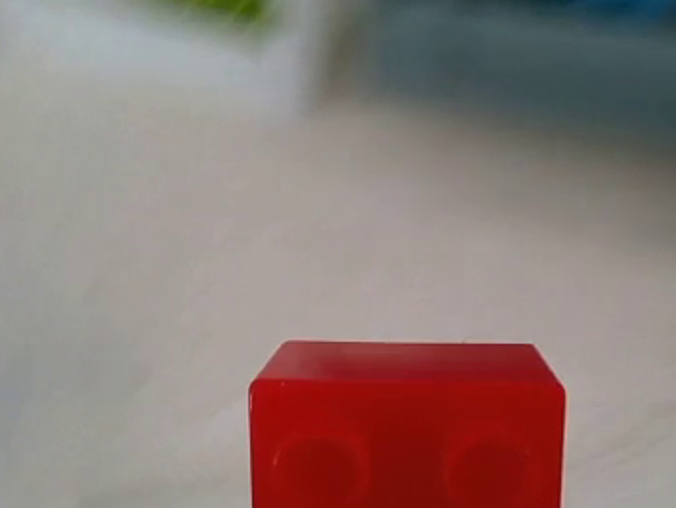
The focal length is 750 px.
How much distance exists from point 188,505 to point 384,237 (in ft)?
0.413

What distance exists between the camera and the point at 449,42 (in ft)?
0.780

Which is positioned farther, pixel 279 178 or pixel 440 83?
pixel 279 178

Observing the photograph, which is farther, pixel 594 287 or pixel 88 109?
pixel 88 109

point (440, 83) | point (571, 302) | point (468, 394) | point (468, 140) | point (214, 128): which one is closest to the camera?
point (468, 394)

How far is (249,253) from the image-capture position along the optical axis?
11.70 inches

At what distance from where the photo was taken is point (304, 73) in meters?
0.263

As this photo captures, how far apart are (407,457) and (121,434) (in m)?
0.243

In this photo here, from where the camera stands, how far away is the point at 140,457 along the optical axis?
289 millimetres

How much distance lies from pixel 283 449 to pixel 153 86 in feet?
0.888

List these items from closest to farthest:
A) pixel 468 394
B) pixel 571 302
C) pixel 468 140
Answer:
pixel 468 394 → pixel 571 302 → pixel 468 140

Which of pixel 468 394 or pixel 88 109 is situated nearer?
pixel 468 394

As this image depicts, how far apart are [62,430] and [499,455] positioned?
0.263 metres

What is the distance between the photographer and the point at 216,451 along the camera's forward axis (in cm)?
28.4

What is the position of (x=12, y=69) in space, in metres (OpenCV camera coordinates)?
(-0.138, -0.078, 0.335)

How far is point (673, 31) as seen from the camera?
22.1cm

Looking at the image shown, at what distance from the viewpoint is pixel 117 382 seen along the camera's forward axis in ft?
0.975

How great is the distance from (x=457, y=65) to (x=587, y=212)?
0.253 ft

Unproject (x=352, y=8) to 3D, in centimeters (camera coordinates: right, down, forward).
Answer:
(0.5, -8.1, 25.6)

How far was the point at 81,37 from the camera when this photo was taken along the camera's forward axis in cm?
29.2

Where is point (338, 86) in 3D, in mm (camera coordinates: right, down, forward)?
(1, -66, 304)

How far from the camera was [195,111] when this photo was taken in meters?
0.314

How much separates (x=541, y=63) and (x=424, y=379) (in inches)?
7.22
